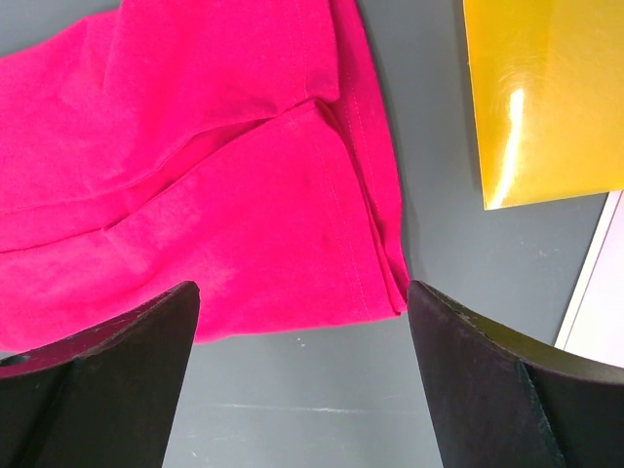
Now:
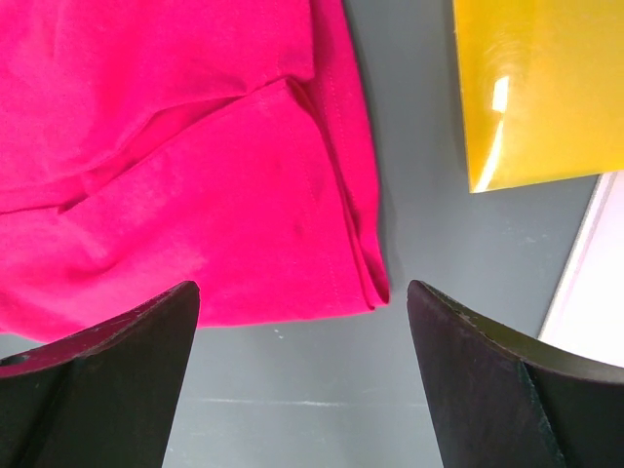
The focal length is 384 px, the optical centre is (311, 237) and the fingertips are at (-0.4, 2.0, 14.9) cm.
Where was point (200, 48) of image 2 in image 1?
[235, 75]
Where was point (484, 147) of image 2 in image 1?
[497, 167]
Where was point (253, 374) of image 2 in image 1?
[277, 381]
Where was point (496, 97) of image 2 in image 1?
[507, 122]
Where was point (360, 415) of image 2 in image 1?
[377, 422]
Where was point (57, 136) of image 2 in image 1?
[100, 157]
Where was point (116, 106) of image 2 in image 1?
[156, 129]
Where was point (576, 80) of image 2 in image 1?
[582, 107]
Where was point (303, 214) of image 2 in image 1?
[330, 225]
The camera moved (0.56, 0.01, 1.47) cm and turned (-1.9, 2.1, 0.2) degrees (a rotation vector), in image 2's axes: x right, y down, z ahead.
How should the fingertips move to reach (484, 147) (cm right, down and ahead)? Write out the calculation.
Same point in image 1: (497, 167)
Lens distortion: small
Corrected for the turn = (497, 167) rotated by (1.9, -2.1, -0.2) degrees = (481, 154)
Disparity in y = 154 - 147 = 7 px, too small to triangulate
Depth by eye ≈ 15.7 cm
Right of the camera = (x - centre x) × depth / focal length = (484 - 311) × 15.7 / 384 = 7.1 cm
Down from the camera = (y - centre y) × depth / focal length = (147 - 237) × 15.7 / 384 = -3.7 cm
Offset = (right, down, depth) - fingertips = (7.1, -3.7, 15.7) - (-0.4, 2.0, 14.9) = (7.5, -5.7, 0.8) cm
Between the fingers? no
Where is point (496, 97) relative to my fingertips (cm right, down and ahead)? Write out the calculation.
Same point in image 1: (507, 122)
Lens distortion: small
Corrected for the turn = (507, 122) rotated by (1.9, -2.1, -0.2) degrees = (491, 110)
Disparity in y = 110 - 97 = 13 px
Pixels from centre = 110 - 237 = -127 px
Depth = (focal length × move down - pixels from centre × move ahead) / disparity = (384 × 0.01 - (-127) × 1.47) / 13 = (3.84 - (-186.69)) / 13 = 190.53 / 13 = 14.7 cm
Right of the camera = (x - centre x) × depth / focal length = (496 - 311) × 14.7 / 384 = 7.1 cm
Down from the camera = (y - centre y) × depth / focal length = (97 - 237) × 14.7 / 384 = -5.4 cm
Offset = (right, down, depth) - fingertips = (7.1, -5.4, 14.7) - (-0.4, 2.0, 14.9) = (7.5, -7.4, -0.2) cm
Between the fingers? no
